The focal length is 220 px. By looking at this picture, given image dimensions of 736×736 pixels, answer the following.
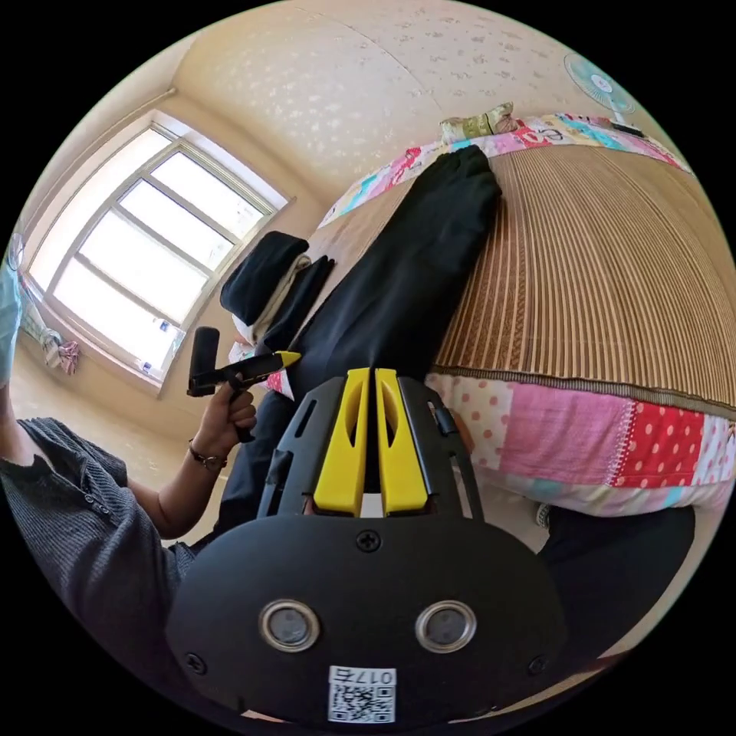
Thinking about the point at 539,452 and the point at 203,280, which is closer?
the point at 539,452

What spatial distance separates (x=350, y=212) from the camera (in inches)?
46.00

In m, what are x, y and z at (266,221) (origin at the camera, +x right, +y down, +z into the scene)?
(-1.103, -1.757, 1.913)

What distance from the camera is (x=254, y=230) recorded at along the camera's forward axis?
1947 mm

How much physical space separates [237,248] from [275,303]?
5.831 ft

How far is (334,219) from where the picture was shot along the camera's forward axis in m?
1.345

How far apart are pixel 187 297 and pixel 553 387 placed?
266.3 centimetres

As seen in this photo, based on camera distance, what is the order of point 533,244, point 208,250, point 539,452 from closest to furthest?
point 539,452 → point 533,244 → point 208,250

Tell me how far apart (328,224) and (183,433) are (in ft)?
7.943

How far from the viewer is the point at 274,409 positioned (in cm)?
62.3

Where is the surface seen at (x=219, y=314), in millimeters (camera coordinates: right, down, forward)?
(-1444, -626, 1824)

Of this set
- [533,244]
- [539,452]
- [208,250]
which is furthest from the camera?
[208,250]

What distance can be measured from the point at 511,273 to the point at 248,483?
0.703 meters

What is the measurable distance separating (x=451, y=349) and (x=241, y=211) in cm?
294.2

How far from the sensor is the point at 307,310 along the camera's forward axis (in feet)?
2.411

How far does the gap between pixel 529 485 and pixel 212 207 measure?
3.137 m

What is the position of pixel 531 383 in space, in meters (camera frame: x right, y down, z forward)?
(0.186, 0.007, 0.198)

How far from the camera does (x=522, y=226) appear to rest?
0.983 ft

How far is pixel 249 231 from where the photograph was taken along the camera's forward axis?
6.513ft

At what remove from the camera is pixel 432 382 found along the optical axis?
0.286 metres

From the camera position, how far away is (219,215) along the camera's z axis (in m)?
1.701

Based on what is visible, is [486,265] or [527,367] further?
[486,265]
